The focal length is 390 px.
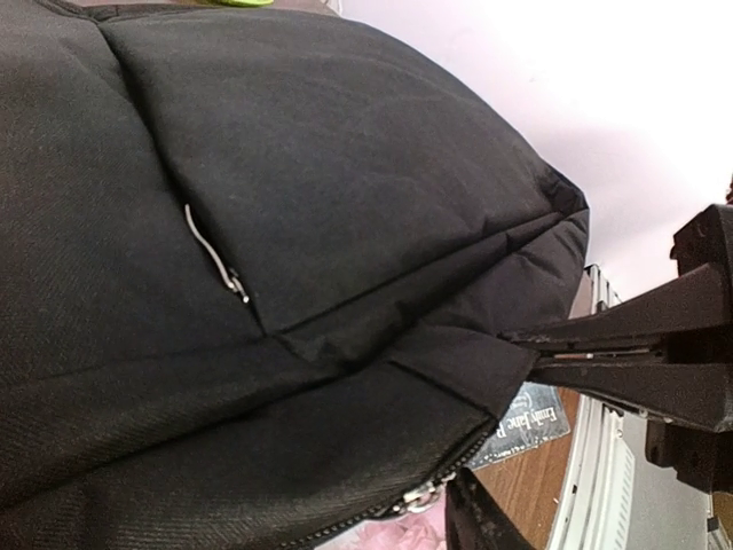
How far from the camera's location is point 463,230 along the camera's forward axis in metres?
0.163

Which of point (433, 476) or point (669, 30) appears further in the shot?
point (669, 30)

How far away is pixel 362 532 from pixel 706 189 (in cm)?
68.4

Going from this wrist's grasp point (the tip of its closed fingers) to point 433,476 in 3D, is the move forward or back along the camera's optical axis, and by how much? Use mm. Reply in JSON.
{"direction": "back", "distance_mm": 24}

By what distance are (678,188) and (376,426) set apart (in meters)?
0.668

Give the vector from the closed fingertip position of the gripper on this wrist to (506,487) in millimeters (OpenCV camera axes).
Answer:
(89, 85, 137)

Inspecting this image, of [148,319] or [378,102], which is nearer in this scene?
[148,319]

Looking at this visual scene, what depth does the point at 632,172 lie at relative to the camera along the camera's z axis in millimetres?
516

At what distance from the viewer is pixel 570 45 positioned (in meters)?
0.472

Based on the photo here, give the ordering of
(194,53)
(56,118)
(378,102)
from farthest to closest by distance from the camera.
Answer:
1. (378,102)
2. (194,53)
3. (56,118)

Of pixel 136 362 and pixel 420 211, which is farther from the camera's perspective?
pixel 420 211

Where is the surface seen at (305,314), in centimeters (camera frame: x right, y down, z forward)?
(-1.9, 0.7, 10.2)

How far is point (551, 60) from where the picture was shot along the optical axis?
1.640 feet

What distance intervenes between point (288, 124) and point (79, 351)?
0.111 meters

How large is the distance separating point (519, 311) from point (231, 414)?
0.120 meters

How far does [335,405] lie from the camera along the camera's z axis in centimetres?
8.1

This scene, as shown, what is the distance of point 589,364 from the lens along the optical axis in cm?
10.2

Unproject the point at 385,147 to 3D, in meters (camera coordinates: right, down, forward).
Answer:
(0.004, -0.061, 0.161)

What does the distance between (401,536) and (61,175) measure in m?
0.164

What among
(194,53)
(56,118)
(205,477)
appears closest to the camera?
(205,477)

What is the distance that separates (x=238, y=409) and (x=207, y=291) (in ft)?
0.101

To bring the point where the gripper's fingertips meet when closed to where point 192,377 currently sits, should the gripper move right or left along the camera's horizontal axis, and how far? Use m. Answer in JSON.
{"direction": "left", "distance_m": 0.040}

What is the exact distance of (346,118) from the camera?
158 millimetres

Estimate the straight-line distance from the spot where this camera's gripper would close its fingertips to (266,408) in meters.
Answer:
0.039

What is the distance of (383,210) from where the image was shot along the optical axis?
5.56 inches

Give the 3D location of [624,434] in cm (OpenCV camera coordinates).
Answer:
(29.5, 17.6, 37.0)

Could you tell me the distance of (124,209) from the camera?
3.32 inches
